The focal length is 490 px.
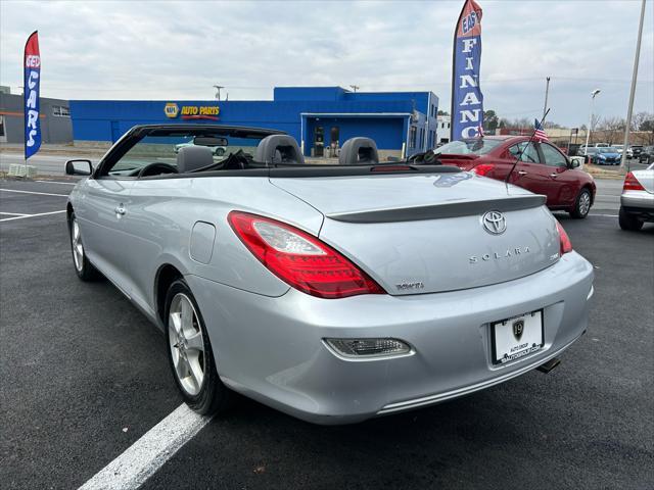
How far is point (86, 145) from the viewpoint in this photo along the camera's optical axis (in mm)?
43562

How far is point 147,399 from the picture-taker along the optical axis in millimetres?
2641

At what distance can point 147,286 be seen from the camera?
2814 mm

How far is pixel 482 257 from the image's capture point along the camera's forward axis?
2.02 metres

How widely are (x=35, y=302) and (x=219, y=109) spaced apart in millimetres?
36748

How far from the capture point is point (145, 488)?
77.0 inches

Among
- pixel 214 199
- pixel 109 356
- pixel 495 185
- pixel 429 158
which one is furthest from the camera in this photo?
pixel 429 158

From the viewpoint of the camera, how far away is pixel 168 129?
359 centimetres

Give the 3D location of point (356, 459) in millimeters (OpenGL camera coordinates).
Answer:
(128, -944, -2172)

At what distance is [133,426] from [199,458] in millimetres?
460

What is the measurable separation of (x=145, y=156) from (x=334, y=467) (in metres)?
3.09

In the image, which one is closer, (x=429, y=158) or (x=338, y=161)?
(x=338, y=161)

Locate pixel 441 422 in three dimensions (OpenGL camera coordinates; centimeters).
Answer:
(58, -89, -249)

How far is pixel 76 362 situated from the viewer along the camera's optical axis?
3.06 metres

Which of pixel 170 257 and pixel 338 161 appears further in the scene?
pixel 338 161

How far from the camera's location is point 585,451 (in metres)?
2.26

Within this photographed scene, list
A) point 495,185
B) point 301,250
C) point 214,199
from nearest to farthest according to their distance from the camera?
point 301,250, point 214,199, point 495,185

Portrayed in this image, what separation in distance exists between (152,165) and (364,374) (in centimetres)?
254

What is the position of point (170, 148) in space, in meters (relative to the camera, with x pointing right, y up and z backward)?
(-1.19, 0.73, -3.77)

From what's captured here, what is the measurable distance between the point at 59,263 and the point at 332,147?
30742 millimetres

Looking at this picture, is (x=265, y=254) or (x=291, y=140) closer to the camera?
(x=265, y=254)

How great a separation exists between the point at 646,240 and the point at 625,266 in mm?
2434

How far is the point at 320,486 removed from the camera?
199cm
